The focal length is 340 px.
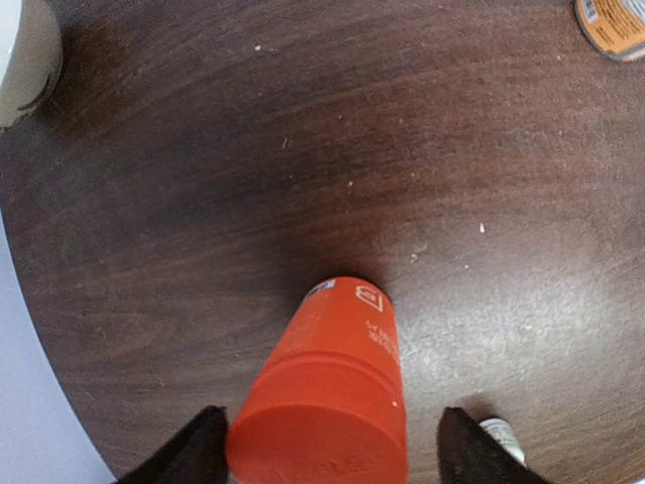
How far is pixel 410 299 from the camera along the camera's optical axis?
176 millimetres

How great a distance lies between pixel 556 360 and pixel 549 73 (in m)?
0.169

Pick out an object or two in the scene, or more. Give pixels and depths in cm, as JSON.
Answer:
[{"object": "bottle", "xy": [328, 402], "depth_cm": 7.5}]

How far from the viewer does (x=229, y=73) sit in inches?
6.40

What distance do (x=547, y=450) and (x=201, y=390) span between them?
25.5cm

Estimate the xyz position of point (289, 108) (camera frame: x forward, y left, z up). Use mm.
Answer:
(163, 22, 74)

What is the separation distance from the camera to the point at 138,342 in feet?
0.675

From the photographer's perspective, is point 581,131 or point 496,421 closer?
point 581,131

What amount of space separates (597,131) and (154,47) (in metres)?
0.266

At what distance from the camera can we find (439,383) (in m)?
0.184

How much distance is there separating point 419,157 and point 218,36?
132 mm

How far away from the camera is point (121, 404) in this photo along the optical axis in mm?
224

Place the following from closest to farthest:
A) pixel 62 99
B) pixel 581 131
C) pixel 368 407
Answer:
pixel 368 407 → pixel 581 131 → pixel 62 99

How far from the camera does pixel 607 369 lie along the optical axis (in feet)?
0.554

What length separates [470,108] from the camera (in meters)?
0.152

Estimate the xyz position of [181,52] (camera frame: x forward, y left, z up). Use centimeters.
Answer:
(16.2, 8.8, 11.7)

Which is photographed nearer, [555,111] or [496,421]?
[555,111]

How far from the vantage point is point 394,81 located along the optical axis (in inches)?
6.05
